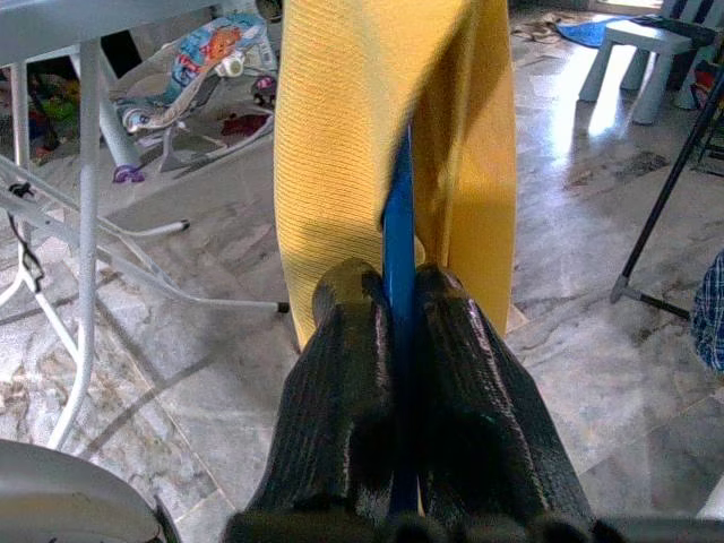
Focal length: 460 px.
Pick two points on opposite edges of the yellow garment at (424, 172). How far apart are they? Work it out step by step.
Real size: about 5.7 cm
Opposite edges: (275, 172), (514, 172)
Apparent size = 514 - 275 = 239 px
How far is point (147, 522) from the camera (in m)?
0.428
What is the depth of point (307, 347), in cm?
7.1
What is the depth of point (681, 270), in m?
1.081
